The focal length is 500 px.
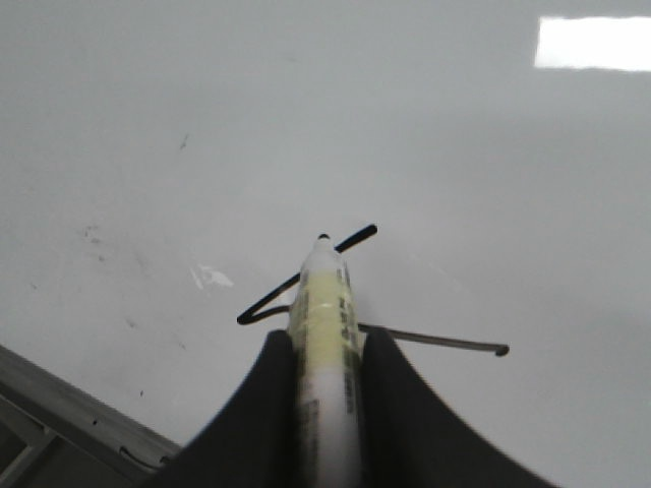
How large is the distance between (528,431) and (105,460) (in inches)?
8.60

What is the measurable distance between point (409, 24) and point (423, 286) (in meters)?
0.119

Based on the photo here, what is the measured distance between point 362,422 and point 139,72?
26.8cm

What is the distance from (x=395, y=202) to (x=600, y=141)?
0.084 meters

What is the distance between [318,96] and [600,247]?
0.466ft

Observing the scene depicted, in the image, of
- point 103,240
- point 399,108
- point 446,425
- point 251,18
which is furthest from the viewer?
point 103,240

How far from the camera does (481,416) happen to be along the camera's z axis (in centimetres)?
20.3

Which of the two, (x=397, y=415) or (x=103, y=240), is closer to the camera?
(x=397, y=415)

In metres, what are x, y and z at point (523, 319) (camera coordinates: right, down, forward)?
(0.077, 0.034, 0.200)

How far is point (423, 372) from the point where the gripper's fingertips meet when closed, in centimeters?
10.8

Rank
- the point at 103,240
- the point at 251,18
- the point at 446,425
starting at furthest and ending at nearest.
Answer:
1. the point at 103,240
2. the point at 251,18
3. the point at 446,425

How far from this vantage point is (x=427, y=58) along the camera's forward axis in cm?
22.5

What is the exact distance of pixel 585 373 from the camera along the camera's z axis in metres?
0.190

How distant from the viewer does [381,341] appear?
0.348ft

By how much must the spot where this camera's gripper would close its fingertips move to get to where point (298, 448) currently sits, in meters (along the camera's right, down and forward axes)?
(-0.006, 0.006, -0.029)

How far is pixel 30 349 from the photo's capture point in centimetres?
31.0

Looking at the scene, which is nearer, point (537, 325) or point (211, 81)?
point (537, 325)

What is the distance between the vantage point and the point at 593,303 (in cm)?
19.1

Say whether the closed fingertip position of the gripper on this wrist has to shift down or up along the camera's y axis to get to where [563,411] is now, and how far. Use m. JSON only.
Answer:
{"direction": "down", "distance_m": 0.036}

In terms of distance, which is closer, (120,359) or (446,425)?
(446,425)

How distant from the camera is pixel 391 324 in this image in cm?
22.2

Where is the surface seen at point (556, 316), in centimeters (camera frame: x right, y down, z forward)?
(8.8, 3.2, 19.5)

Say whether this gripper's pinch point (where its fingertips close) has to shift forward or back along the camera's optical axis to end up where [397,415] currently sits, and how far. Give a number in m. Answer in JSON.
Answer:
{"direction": "back", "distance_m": 0.039}

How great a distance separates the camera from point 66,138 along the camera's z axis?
1.039 feet

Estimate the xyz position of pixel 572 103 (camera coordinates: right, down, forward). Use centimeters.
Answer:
(9.6, -5.2, 19.9)

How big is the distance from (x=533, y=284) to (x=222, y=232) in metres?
0.153

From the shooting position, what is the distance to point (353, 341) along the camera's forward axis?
11.5 centimetres
